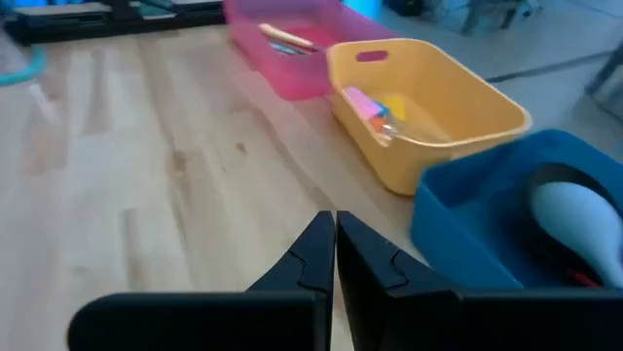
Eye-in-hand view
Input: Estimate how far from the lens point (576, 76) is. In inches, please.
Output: 101.8 in
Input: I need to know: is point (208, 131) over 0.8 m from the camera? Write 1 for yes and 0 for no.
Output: 0
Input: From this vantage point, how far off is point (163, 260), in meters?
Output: 0.254 m
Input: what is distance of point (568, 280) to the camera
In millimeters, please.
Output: 256 mm
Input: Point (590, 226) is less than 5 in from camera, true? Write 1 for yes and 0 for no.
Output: 0
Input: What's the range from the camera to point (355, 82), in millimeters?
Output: 420 mm
